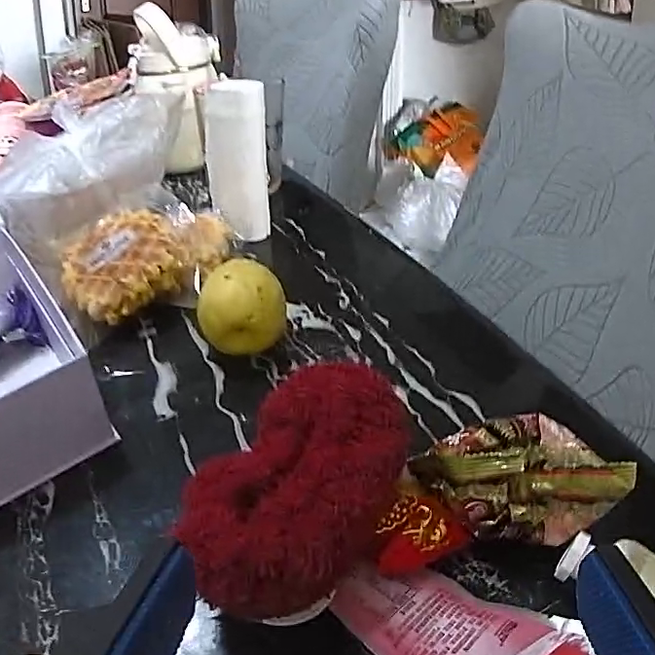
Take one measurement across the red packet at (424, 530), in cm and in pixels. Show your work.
True size ≈ 3.7 cm
Edges: (397, 576), (443, 499)
Size in pixels = √((443 − 397)² + (576 − 499)²) = 90 px
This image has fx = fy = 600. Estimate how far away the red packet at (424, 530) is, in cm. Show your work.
Distance from the camera = focal length × true size / size in pixels = 600 × 3.7 / 90 = 24.7 cm
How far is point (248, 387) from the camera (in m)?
0.336
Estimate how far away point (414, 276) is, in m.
0.436
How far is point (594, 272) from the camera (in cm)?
55.5
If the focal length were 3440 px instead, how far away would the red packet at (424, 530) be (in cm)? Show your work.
Distance from the camera = focal length × true size / size in pixels = 3440 × 3.7 / 90 = 141.4 cm
